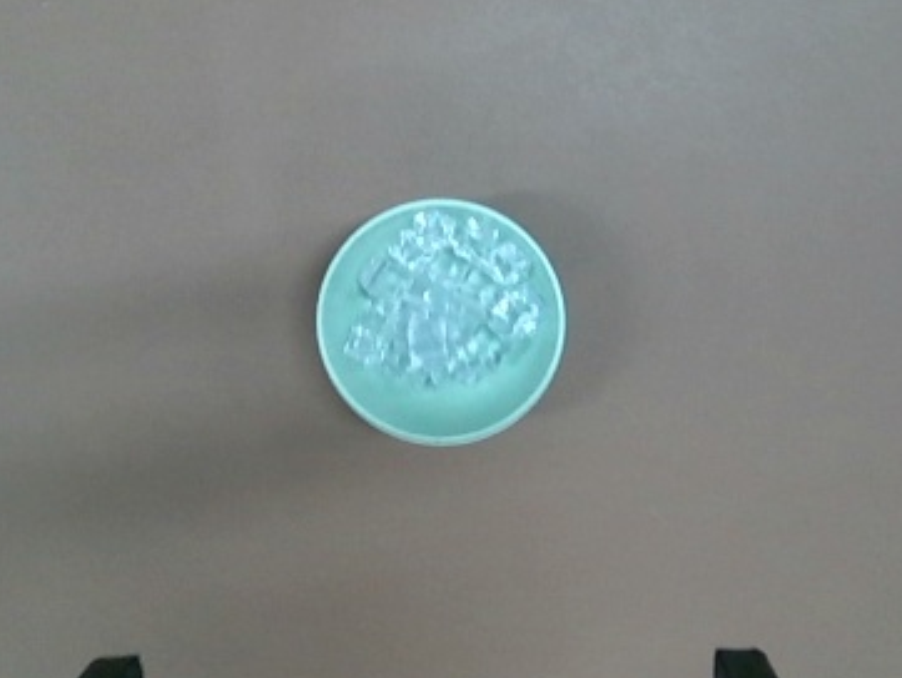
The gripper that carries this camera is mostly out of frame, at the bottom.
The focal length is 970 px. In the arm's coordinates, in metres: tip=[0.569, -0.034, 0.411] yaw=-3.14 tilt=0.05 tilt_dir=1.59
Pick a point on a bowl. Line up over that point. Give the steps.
Bowl: pixel (442, 424)
Where the gripper would land: (467, 312)
Offset right in the image ≈ -0.014 m
Offset up in the image ≈ -0.062 m
Image right, in the arm's axes = (cos(yaw), sin(yaw)) = (cos(-3.14), sin(-3.14)) = (-1.000, -0.002)
Image up, in the arm's axes = (-sin(yaw), cos(yaw)) = (0.002, -1.000)
Move = offset right × image right + offset up × image up = -0.014 × (-1.000, -0.002) + (-0.062) × (0.002, -1.000) = (0.014, 0.062) m
Goal = tip + move = (0.569, -0.034) + (0.014, 0.062) = (0.583, 0.028) m
Distance to move = √(0.014² + 0.062²) = 0.064 m
Lined up before moving (within 0.02 m)? 0.064 ≥ 0.02, so no
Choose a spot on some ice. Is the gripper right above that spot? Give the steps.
Ice: pixel (434, 300)
Where the gripper would land: (467, 312)
Offset right in the image ≈ -0.018 m
Offset up in the image ≈ 0.007 m
Image right, in the arm's axes = (cos(yaw), sin(yaw)) = (cos(-3.14), sin(-3.14)) = (-1.000, -0.002)
Image up, in the arm's axes = (-sin(yaw), cos(yaw)) = (0.002, -1.000)
Move = offset right × image right + offset up × image up = -0.018 × (-1.000, -0.002) + 0.007 × (0.002, -1.000) = (0.018, -0.007) m
Goal = tip + move = (0.569, -0.034) + (0.018, -0.007) = (0.587, -0.041) m
Distance to move = √(0.018² + (-0.007)²) = 0.019 m
Lined up (within 0.02 m)? 0.019 < 0.02, so yes
